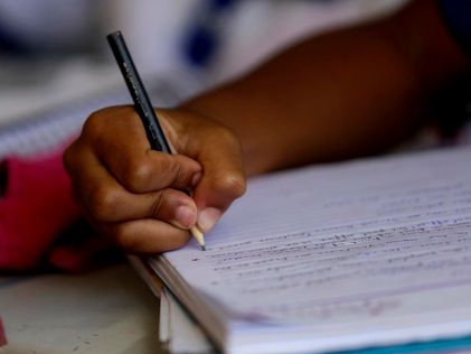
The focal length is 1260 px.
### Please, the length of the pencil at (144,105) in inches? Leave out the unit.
4.4

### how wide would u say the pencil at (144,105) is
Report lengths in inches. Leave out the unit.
0.3

